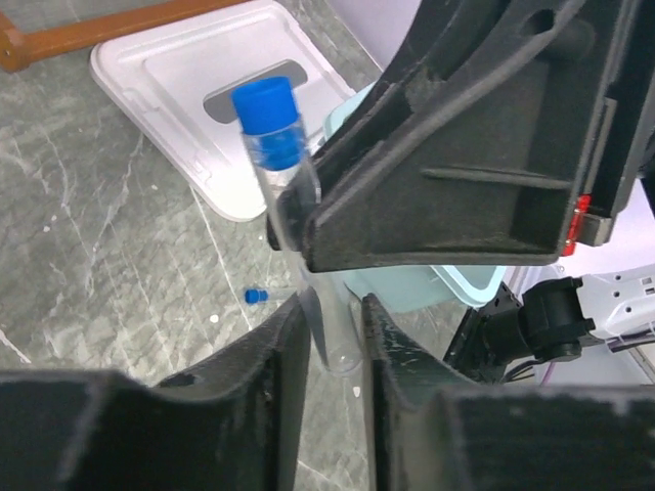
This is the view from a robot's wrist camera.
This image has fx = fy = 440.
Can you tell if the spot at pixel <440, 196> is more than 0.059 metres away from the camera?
yep
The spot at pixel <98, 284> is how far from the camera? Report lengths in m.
~0.351 metres
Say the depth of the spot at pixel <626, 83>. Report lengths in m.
~0.122 metres
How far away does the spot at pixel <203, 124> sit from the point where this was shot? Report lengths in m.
~0.445 metres
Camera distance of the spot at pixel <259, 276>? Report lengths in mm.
~432 millimetres
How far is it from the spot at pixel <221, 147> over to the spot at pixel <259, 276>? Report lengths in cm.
~13.4 centimetres
